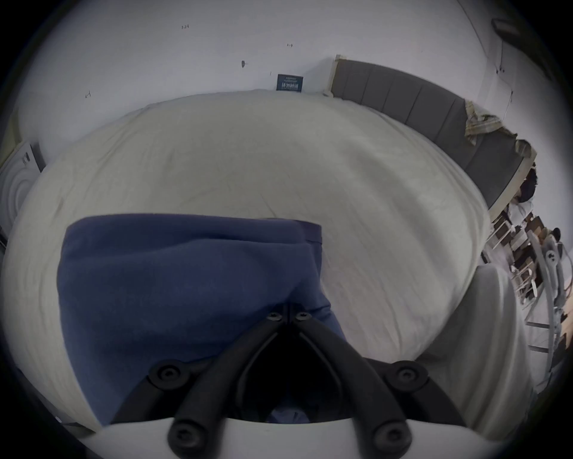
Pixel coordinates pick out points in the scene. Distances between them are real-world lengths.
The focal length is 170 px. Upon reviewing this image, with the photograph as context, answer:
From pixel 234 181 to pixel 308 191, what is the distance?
0.315 feet

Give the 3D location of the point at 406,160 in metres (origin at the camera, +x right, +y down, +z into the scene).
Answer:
(0.311, -0.180, 0.349)

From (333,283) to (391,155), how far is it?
37.9cm

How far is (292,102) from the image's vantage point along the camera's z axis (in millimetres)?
533

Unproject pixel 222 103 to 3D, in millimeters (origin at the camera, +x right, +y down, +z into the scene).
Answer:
(-224, -444, 460)

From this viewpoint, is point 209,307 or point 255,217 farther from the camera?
point 255,217

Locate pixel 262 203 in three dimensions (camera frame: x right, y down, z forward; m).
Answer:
(-0.028, -0.030, 0.191)

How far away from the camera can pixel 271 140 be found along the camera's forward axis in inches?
11.38

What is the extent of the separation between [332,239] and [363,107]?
2.833 feet

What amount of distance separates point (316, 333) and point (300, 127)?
1.328 feet

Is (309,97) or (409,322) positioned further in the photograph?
(309,97)

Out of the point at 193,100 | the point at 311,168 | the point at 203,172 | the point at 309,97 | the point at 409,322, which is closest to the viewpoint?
the point at 409,322

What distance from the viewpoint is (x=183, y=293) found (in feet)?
0.305

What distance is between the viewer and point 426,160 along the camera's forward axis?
385 mm

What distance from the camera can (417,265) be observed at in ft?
0.552

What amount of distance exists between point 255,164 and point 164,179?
135 millimetres

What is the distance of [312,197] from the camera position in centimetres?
20.9

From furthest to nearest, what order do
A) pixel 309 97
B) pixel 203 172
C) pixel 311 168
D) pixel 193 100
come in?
1. pixel 309 97
2. pixel 193 100
3. pixel 311 168
4. pixel 203 172

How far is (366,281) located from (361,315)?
0.114 feet

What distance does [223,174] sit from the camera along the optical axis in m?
0.212

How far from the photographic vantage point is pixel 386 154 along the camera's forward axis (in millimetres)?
344

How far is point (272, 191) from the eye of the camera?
8.04 inches

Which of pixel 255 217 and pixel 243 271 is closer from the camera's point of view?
pixel 243 271
